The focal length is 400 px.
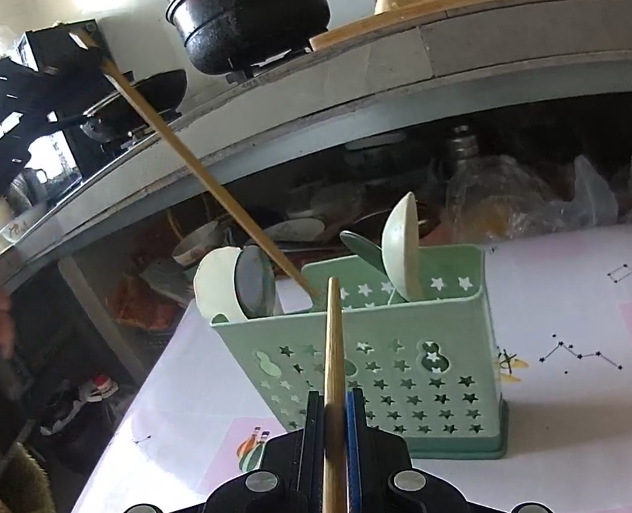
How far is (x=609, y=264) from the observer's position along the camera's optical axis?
0.347m

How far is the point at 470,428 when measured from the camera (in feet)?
0.763

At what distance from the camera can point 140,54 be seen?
1.132m

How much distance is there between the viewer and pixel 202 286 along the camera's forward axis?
28.9cm

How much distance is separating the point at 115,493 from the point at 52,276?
1.235m

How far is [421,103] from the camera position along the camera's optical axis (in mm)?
414

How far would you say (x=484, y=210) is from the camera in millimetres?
542

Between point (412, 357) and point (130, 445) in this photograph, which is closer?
point (412, 357)

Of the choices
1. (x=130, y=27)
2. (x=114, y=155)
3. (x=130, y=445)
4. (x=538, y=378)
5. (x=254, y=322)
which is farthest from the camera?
(x=130, y=27)

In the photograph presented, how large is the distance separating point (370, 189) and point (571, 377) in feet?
2.155

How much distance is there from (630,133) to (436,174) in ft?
1.532

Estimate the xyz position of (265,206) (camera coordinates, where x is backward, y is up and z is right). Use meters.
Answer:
(-1.195, 0.154, -0.155)

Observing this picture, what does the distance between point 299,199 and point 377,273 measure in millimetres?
730

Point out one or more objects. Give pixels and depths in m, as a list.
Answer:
- pink patterned table (620, 465): 0.177 m
- green utensil caddy (382, 362): 0.227 m

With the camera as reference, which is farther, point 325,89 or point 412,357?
point 325,89

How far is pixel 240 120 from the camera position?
1.535 ft

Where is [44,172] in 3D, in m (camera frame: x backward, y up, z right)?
(-1.344, 0.389, -1.130)

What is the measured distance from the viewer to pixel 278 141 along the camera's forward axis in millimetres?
510
